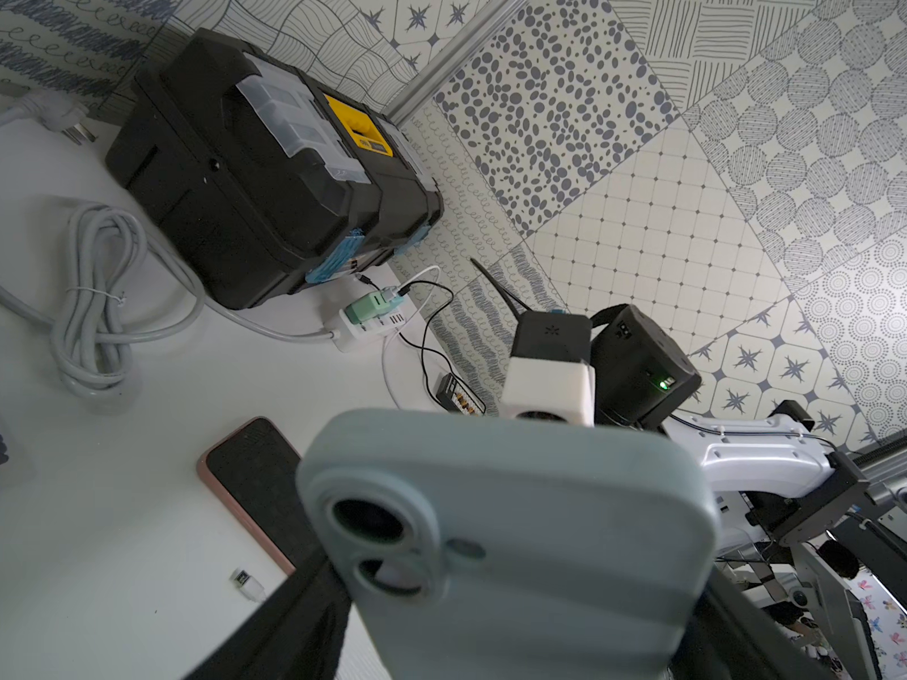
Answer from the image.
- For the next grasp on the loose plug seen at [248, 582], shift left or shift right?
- Left!
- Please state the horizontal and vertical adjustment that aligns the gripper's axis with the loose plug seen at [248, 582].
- To line the gripper up with the loose plug seen at [248, 582] in its own frame, it should move 191 millimeters to the left and 195 millimeters down.
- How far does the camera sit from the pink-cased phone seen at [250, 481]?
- Roughly 314 millimeters.
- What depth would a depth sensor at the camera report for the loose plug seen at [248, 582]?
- About 282 millimeters from the camera.
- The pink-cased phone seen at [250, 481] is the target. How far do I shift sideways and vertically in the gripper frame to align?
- Go 210 millimeters to the left and 158 millimeters down.
